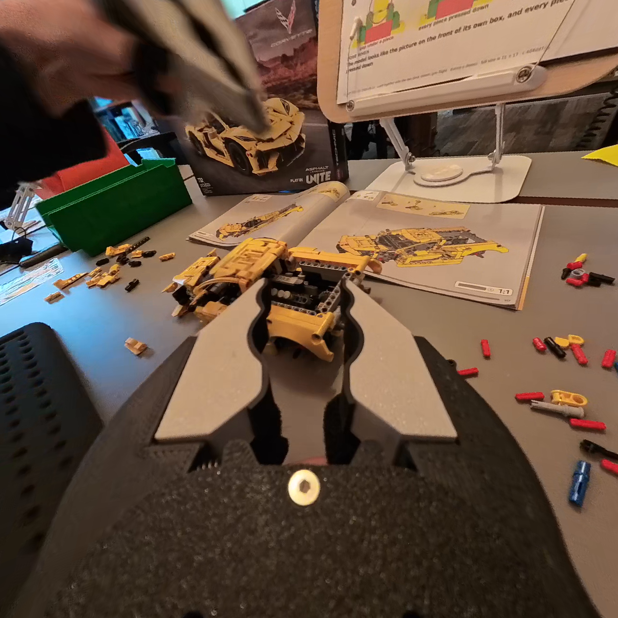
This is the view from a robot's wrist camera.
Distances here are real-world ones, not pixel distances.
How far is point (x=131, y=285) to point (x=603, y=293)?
564 mm

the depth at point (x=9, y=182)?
257 mm

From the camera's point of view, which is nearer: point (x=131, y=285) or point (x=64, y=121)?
point (x=64, y=121)

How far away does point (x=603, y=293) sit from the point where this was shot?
216 mm

